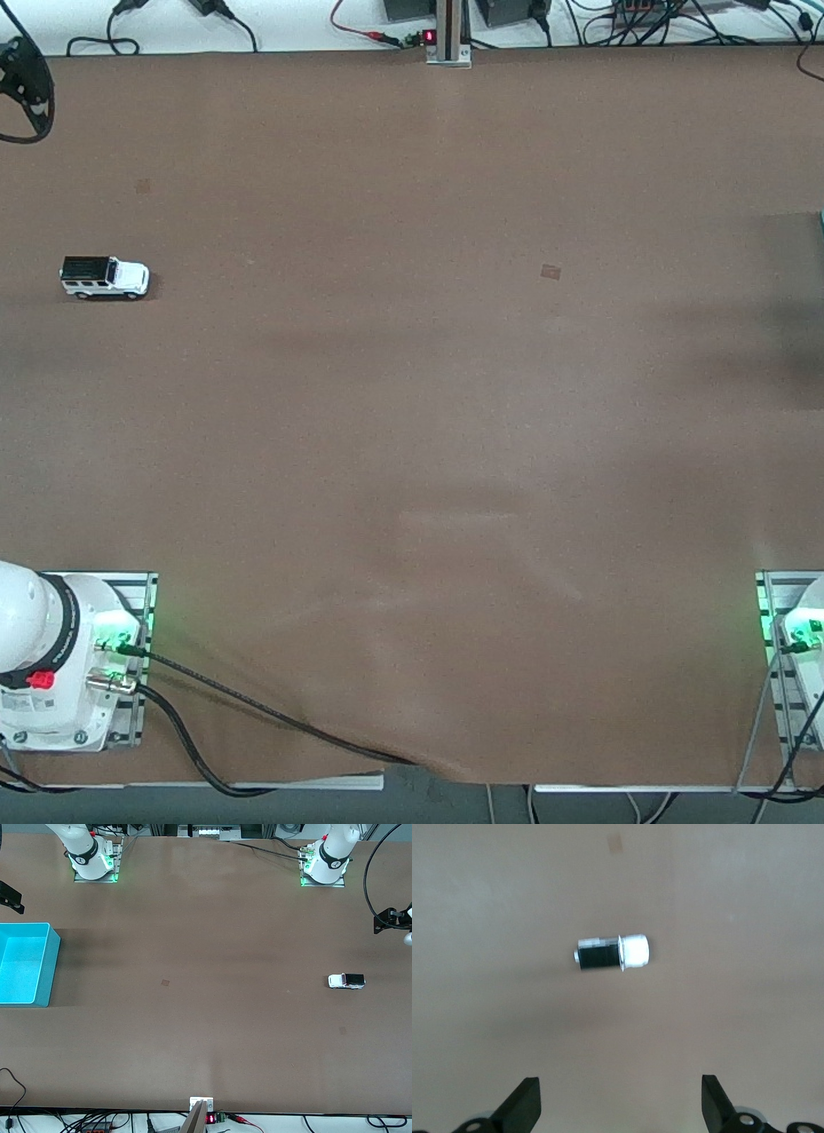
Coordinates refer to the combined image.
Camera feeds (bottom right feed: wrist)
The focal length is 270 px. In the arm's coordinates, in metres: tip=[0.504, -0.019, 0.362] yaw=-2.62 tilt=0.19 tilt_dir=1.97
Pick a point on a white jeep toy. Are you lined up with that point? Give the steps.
White jeep toy: at (612, 952)
Where the gripper would land: (638, 960)
Offset right in the picture ≈ -0.045 m
Offset up in the picture ≈ 0.016 m
Picture right, in the arm's axes = (cos(yaw), sin(yaw)) = (cos(-2.62), sin(-2.62)) = (-0.867, -0.498)
Picture up, in the arm's axes = (-sin(yaw), cos(yaw)) = (0.498, -0.867)
Move = offset right * picture right + offset up * picture up = -0.045 * (-0.867, -0.498) + 0.016 * (0.498, -0.867) = (0.047, 0.009) m
Target = tip + move = (0.504, -0.019) + (0.047, 0.009) = (0.551, -0.010) m
Length of the move = sqrt(0.047^2 + 0.009^2) = 0.048 m
Lined up (within 0.02 m)? 0.048 >= 0.02, so no
